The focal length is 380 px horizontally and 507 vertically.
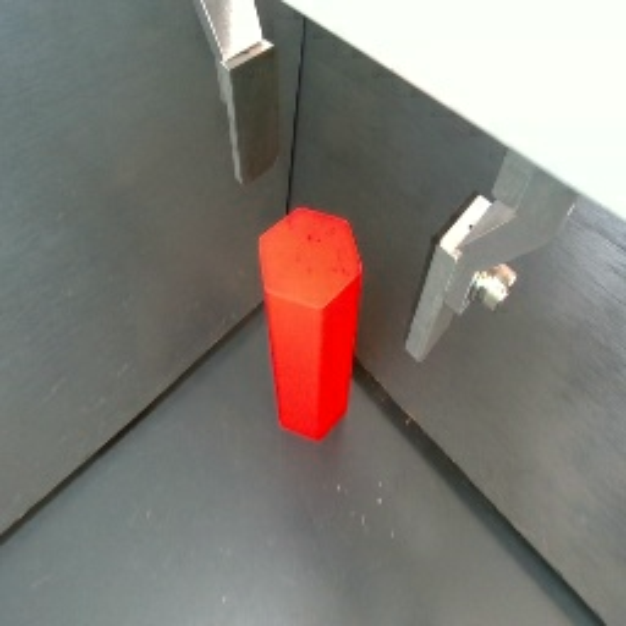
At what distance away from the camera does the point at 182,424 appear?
0.249 m

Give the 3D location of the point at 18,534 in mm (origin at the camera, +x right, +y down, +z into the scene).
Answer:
(-165, 94, 217)

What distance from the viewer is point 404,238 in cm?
24.5

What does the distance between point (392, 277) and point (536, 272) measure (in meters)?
0.081

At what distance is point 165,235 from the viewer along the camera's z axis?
0.817ft

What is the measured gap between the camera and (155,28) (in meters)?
0.243

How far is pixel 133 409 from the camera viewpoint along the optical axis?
24.2 centimetres

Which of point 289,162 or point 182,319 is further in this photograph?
point 289,162

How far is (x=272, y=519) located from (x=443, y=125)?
206 mm

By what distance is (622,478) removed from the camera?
18.4 cm

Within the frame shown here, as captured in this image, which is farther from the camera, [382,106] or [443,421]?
[382,106]

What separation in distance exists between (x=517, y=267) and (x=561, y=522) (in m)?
0.102

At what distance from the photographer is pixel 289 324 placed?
0.178m

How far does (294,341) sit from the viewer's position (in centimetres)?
18.5

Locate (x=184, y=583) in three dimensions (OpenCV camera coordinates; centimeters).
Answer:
(-6.5, 10.9, 20.6)

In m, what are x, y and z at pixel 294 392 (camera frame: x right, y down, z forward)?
(-0.006, 0.032, 0.215)

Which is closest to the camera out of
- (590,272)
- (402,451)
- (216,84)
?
(590,272)

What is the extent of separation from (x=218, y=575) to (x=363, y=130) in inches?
8.97

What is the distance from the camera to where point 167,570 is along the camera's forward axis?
0.684 ft

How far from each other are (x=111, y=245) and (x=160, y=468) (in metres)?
0.107

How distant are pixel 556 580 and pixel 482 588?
4.0 cm

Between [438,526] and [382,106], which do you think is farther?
[382,106]

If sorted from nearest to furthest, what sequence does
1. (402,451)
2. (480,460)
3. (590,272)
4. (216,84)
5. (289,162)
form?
(590,272) < (480,460) < (402,451) < (216,84) < (289,162)
